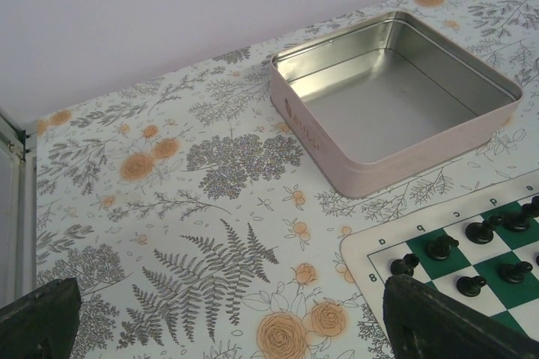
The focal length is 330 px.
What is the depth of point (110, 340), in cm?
27.5
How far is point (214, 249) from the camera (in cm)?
30.8
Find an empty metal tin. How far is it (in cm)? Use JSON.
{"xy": [391, 82], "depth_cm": 39.9}
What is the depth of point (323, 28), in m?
0.480
